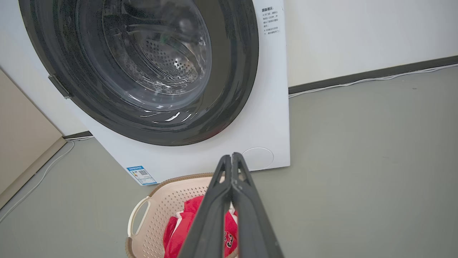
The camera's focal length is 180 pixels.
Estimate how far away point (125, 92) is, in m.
0.497
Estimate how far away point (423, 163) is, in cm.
56.4
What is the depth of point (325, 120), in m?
0.847
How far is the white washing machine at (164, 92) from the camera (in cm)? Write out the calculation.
True span ~ 59.3 cm
Opposite edges: (61, 92), (287, 92)
Apparent span = 287 - 61 = 226 px
Distance from the camera = focal length * true span / apparent span = 180 * 59.3 / 226 = 47.2 cm
